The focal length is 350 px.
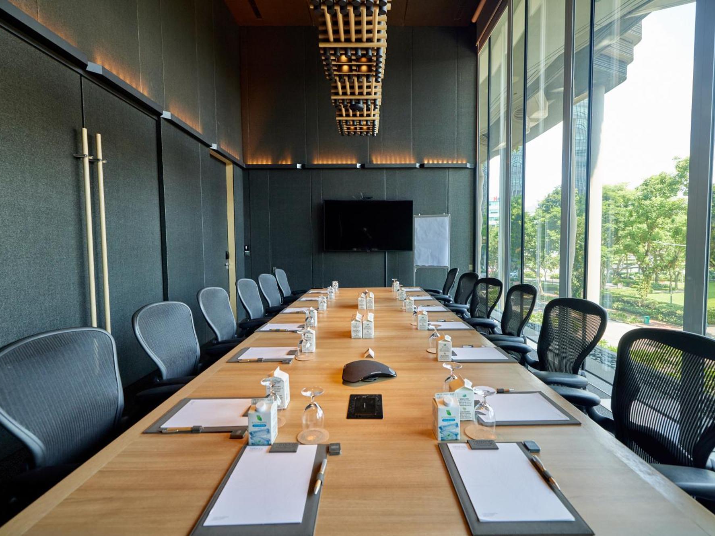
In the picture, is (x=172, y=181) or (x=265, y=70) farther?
(x=265, y=70)

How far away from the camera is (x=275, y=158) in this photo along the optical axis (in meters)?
7.17

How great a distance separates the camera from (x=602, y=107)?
332 cm

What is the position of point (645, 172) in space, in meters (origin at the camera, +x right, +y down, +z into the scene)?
(2.33, -0.77, 2.78)

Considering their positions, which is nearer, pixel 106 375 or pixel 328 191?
pixel 106 375

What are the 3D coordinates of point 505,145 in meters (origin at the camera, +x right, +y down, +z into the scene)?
(2.43, -2.00, 5.69)

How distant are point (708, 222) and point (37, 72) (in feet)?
15.7

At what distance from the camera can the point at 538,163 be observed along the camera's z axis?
4.60 metres

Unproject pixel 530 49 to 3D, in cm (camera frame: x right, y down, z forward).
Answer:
(237, -299, 476)

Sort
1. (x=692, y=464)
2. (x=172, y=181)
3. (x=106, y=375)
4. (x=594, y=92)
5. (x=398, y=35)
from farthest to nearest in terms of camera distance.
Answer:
(x=398, y=35) > (x=172, y=181) > (x=594, y=92) > (x=106, y=375) > (x=692, y=464)

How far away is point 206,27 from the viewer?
5.54 m

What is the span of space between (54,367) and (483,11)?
25.3ft

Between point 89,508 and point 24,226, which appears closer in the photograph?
point 89,508

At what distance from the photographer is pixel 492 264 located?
6398 mm

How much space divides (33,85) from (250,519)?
3.35 m

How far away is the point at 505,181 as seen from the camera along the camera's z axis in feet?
19.1

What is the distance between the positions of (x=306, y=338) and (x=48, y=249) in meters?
2.19

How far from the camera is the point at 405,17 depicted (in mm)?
6567

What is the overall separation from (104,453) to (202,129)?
5.29 meters

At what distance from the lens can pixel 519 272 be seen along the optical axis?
17.4 ft

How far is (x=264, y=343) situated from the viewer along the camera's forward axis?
2.27 metres

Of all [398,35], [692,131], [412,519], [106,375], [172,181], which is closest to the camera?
[412,519]

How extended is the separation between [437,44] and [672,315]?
21.4ft
